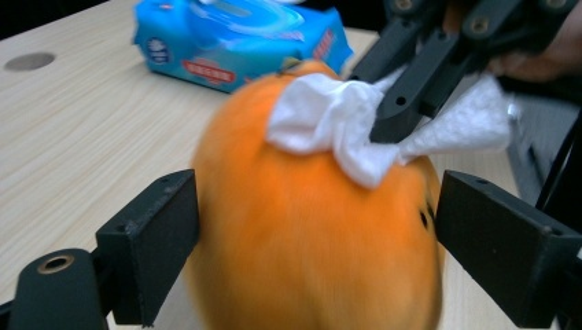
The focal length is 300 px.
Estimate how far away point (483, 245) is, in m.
0.075
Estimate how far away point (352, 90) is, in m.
0.087
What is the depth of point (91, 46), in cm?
38.1
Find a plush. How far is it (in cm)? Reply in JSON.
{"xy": [316, 257], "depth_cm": 8.5}
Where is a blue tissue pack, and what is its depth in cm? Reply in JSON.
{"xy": [214, 43], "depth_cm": 27.2}
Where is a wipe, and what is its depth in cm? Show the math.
Position in the image: (321, 118)
Edge pixels: (266, 133), (509, 125)
Size in pixels = √((509 − 266)² + (133 − 125)²) = 243 px
Actual size ≈ 7.8 cm
Depth = focal length × actual size / size in pixels = 300 × 7.8 / 243 = 9.6 cm
